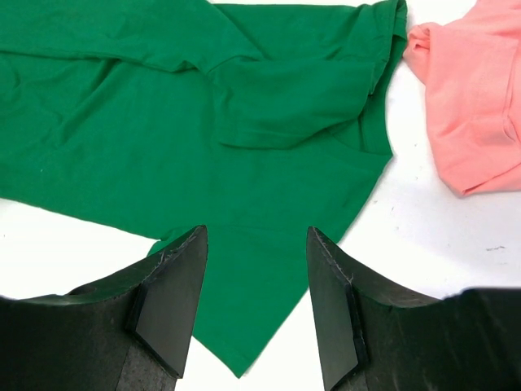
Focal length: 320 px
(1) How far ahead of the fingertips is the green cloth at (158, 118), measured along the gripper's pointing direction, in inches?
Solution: The green cloth at (158, 118) is 9.3 in ahead.
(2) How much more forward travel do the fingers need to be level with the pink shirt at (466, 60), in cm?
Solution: 24.1 cm along the approach axis.
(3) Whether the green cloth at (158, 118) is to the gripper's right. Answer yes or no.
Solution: No
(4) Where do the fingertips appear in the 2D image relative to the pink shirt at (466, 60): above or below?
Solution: The fingertips appear below the pink shirt at (466, 60) in the 2D image.
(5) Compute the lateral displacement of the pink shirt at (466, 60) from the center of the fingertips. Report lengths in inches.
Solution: From here, 8.4 in to the right.
